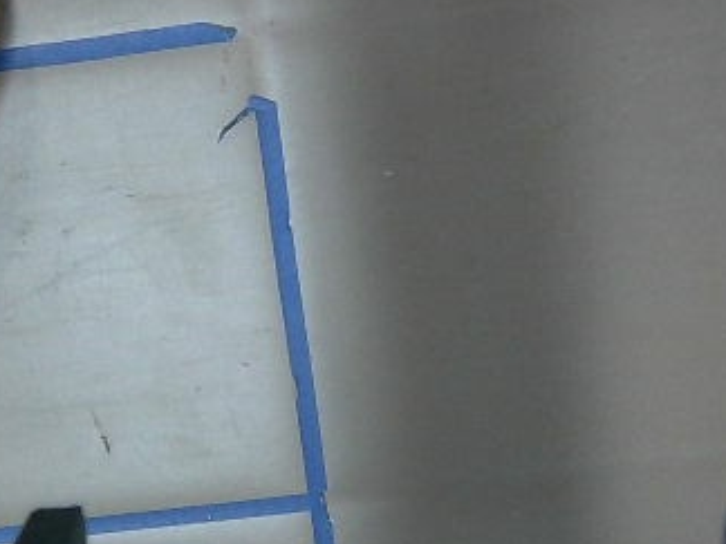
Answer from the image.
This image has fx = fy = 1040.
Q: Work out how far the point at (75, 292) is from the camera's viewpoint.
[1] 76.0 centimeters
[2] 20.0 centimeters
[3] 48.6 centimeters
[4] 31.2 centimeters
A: 3
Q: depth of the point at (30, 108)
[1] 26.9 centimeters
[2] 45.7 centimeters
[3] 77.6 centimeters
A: 2
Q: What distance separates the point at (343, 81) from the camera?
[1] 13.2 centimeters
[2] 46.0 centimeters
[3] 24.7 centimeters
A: 2
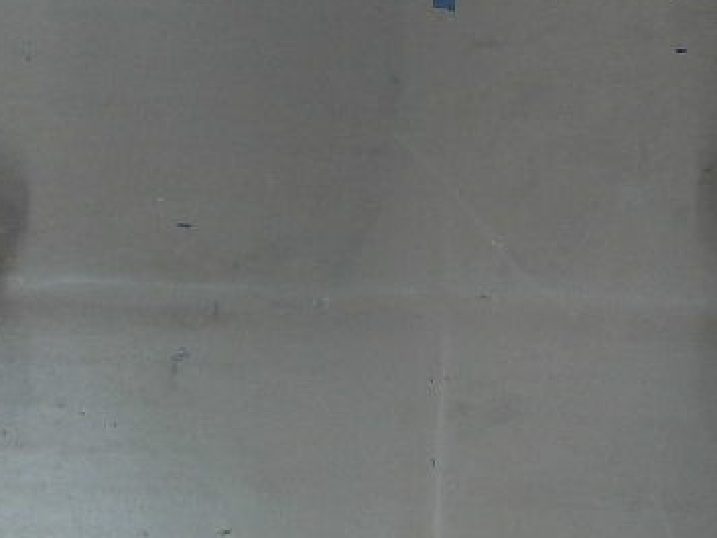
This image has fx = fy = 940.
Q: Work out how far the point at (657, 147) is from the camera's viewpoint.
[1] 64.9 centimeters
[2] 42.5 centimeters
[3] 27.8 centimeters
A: 2
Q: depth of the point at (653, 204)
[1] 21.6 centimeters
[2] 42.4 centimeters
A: 2
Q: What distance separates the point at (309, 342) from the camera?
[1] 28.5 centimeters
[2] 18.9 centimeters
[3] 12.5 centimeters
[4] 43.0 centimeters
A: 4
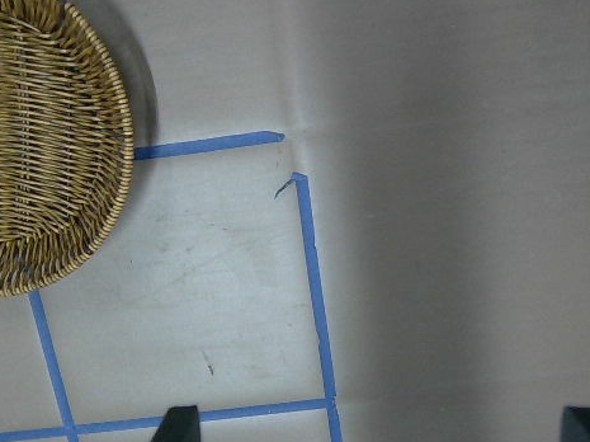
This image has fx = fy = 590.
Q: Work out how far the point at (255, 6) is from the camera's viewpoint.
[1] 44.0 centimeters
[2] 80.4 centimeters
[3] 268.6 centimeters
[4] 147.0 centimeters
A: 1
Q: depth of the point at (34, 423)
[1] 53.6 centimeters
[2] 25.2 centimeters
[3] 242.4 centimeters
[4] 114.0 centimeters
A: 1
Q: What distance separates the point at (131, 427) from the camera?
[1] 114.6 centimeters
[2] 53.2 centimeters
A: 2
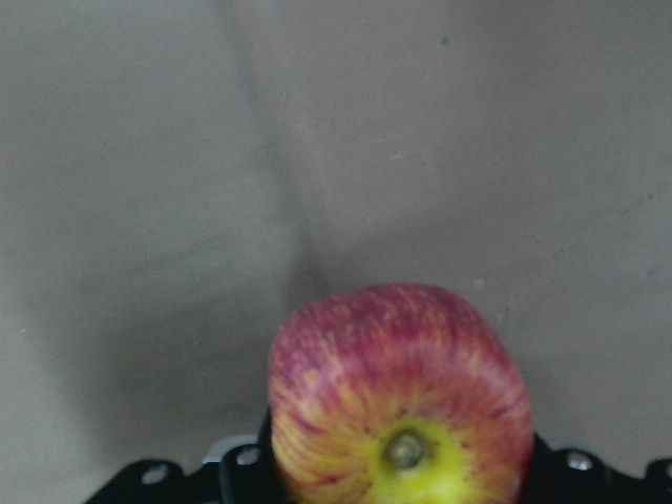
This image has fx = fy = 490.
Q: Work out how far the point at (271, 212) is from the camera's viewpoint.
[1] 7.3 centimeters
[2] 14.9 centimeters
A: 2
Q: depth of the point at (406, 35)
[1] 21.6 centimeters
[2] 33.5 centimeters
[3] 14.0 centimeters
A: 3
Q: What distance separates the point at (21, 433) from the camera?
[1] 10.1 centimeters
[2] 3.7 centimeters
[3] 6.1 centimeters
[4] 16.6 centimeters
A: 4
